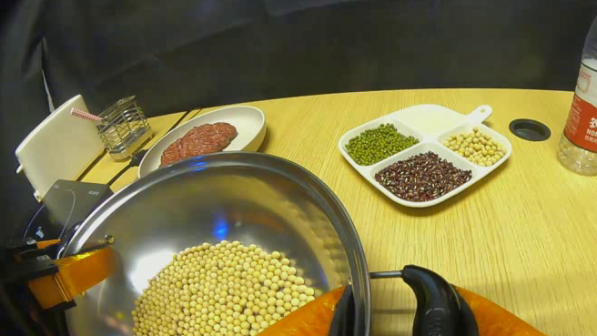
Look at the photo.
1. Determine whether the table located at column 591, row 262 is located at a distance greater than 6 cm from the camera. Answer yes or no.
Yes
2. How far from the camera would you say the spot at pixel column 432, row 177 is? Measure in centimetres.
24.8 cm
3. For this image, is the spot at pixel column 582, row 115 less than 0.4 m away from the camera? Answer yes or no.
Yes
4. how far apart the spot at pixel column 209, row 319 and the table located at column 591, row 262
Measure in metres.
0.301 m
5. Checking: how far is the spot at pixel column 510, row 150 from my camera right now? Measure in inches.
9.5 in
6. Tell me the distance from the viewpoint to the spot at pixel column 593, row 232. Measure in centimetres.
14.0 cm
